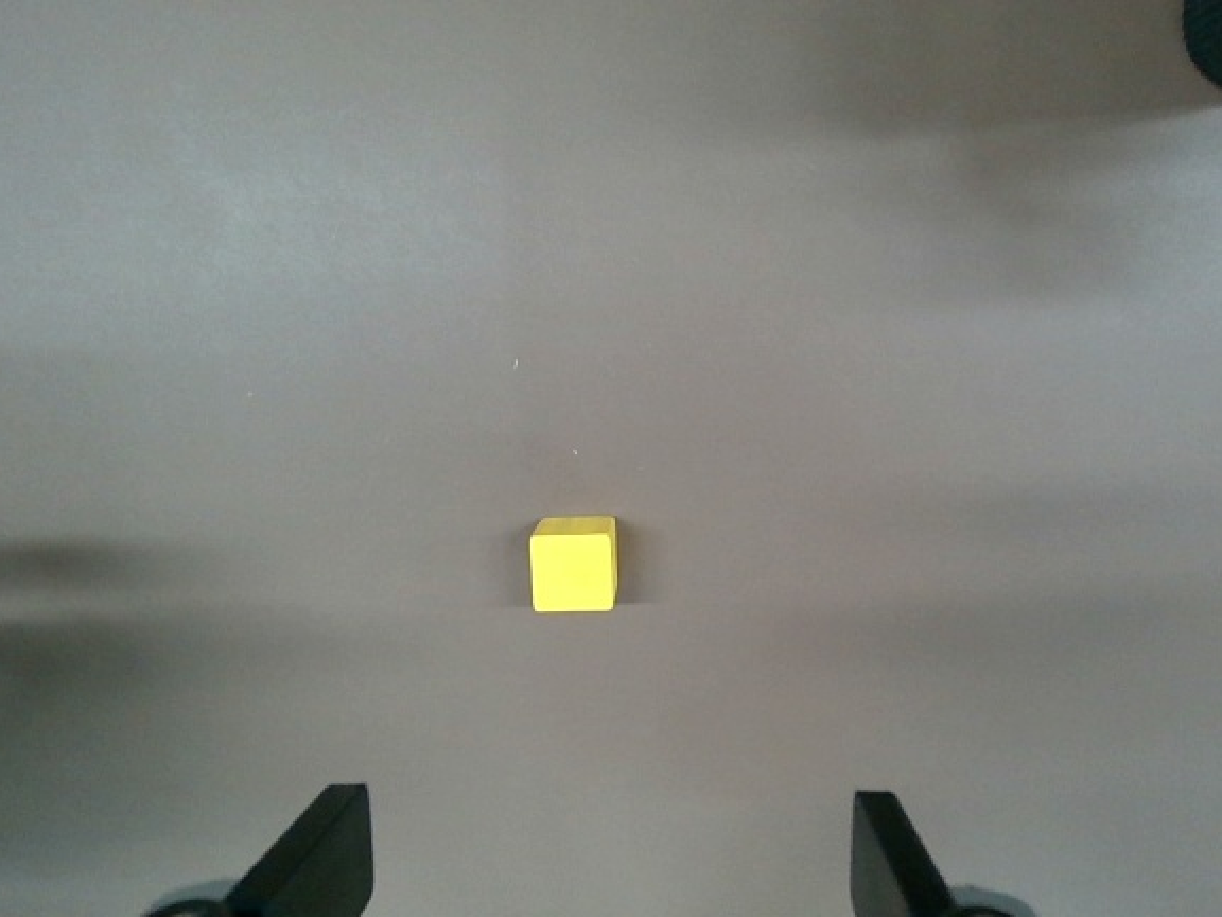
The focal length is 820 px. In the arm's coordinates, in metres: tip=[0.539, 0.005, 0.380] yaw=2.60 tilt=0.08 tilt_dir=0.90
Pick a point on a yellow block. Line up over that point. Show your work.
Yellow block: pixel (571, 546)
Going straight down, the gripper lands at: (657, 488)
Offset right in the image ≈ -0.052 m
Offset up in the image ≈ -0.026 m
Image right, in the arm's axes = (cos(yaw), sin(yaw)) = (cos(2.60), sin(2.60)) = (-0.857, 0.516)
Image up, in the arm's axes = (-sin(yaw), cos(yaw)) = (-0.516, -0.857)
Move = offset right × image right + offset up × image up = -0.052 × (-0.857, 0.516) + (-0.026) × (-0.516, -0.857) = (0.058, -0.005) m
New position = tip + move = (0.539, 0.005) + (0.058, -0.005) = (0.597, 0.000) m
Distance to move = √(0.058² + (-0.005)²) = 0.058 m
Lined up already (within 0.02 m)? 0.058 ≥ 0.02, so no
